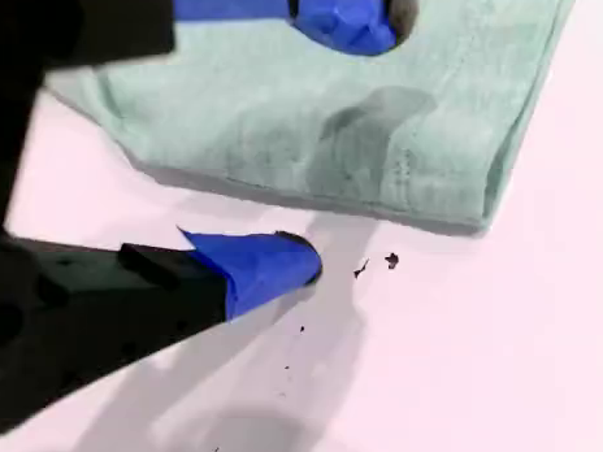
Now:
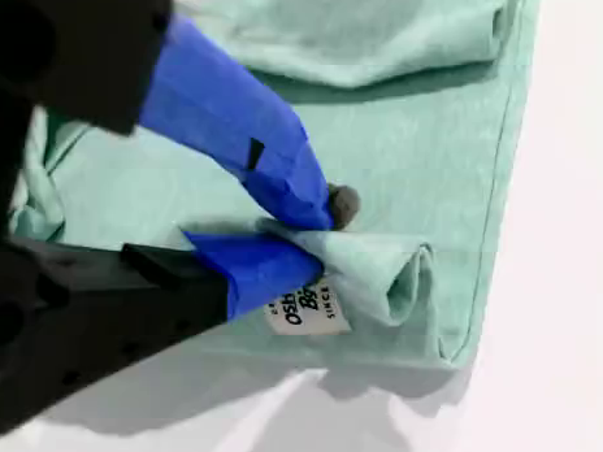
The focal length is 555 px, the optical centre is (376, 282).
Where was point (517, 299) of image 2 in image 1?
[574, 81]
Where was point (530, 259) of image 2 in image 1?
[594, 47]
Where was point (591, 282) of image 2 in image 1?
out of view
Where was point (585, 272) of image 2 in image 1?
out of view
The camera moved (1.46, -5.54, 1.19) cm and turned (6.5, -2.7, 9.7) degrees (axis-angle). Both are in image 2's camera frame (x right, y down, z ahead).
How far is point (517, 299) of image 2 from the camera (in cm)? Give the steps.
In image 1: (574, 81)
Lens distortion: too large to triangulate
Depth by eye ≈ 14.4 cm
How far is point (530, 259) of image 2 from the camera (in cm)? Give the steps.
In image 1: (594, 47)
Lens distortion: too large to triangulate
Depth by eye ≈ 14.8 cm
